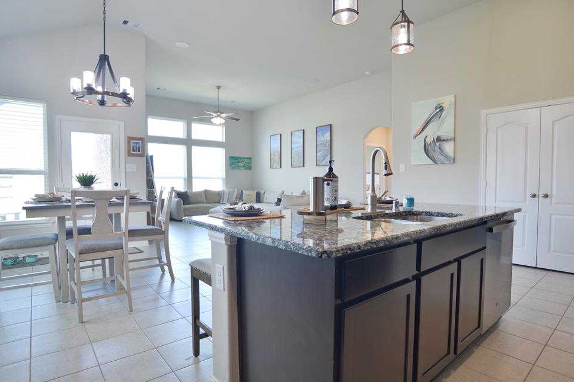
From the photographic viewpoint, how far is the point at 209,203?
8.76 metres

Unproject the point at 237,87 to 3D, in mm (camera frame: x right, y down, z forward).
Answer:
(-1228, -2548, 7582)

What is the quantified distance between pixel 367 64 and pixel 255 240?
579 centimetres

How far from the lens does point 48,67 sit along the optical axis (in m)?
4.31

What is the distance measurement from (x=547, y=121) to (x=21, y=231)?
6.88m

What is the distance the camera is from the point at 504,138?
12.9 feet

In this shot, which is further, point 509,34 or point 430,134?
point 430,134

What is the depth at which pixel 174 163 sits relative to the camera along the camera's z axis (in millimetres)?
8689

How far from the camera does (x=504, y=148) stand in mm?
3945

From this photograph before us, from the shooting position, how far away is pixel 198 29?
466cm

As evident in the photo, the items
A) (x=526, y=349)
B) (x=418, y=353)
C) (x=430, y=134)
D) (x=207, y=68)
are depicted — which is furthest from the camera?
(x=207, y=68)

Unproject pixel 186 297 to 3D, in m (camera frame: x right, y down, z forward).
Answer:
(-0.94, 0.99, 2.83)

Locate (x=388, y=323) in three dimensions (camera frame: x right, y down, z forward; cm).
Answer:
(39, 51, 118)

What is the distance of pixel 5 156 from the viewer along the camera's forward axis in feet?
13.3

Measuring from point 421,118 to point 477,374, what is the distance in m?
3.76

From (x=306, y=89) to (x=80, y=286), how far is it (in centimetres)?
665

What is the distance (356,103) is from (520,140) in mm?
3716

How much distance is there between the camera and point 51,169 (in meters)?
4.37

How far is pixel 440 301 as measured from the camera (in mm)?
1502

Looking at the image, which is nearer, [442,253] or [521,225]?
[442,253]

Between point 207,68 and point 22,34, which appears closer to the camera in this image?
point 22,34

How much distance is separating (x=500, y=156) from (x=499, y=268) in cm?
246

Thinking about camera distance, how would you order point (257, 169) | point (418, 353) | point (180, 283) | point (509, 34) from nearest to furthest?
point (418, 353) < point (180, 283) < point (509, 34) < point (257, 169)
